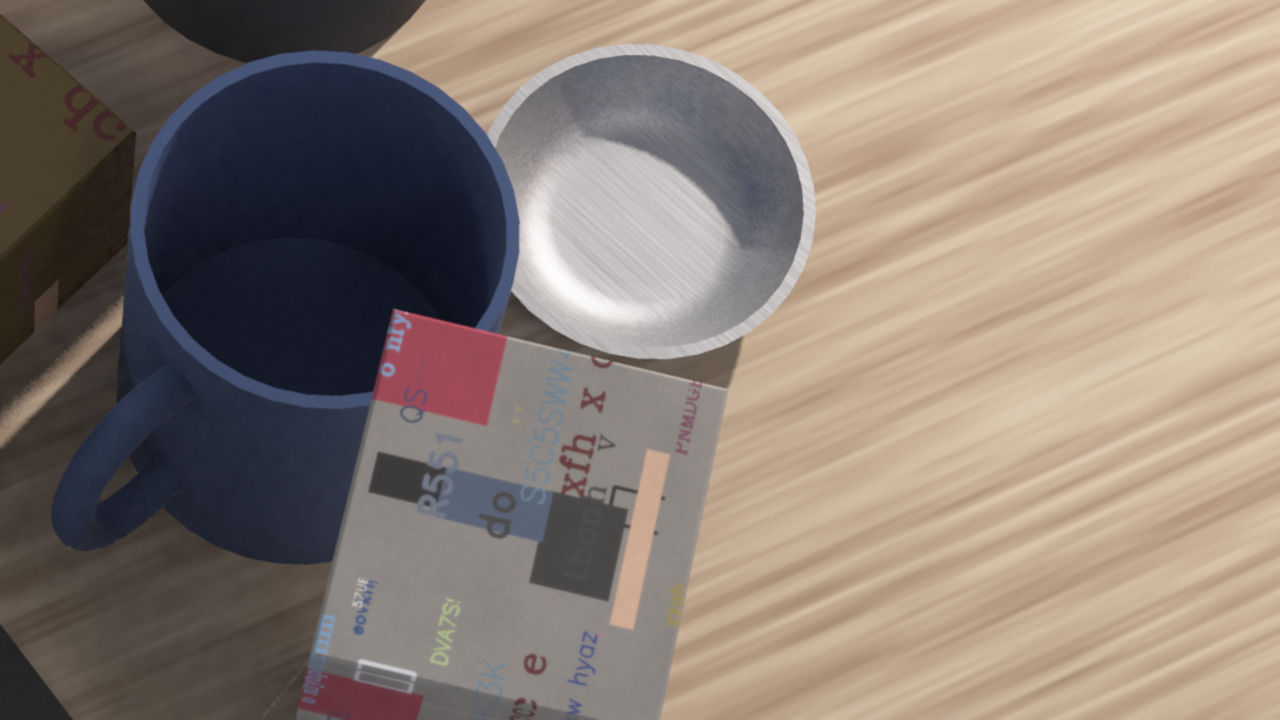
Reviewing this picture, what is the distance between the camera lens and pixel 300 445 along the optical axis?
102.8cm

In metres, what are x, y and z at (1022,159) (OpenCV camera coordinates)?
(0.098, -0.052, 1.171)

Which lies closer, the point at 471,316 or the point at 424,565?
the point at 424,565

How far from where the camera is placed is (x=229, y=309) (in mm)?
1121

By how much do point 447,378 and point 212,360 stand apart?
13.0cm

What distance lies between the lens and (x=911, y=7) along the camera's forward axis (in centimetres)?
118.3

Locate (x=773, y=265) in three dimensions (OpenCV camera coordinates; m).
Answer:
(0.033, -0.024, 1.137)

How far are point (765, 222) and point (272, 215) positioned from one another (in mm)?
125

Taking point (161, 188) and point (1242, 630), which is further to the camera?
point (1242, 630)

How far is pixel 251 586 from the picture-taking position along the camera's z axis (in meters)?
1.100

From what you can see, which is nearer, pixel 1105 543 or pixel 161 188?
pixel 161 188

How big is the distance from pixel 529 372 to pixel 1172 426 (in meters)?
0.300

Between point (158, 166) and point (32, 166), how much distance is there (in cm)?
4.5

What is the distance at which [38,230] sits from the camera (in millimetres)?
1058

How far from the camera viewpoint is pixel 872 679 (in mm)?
1113

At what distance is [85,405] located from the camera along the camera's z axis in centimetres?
111.1

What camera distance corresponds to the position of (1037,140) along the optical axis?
46.21 inches
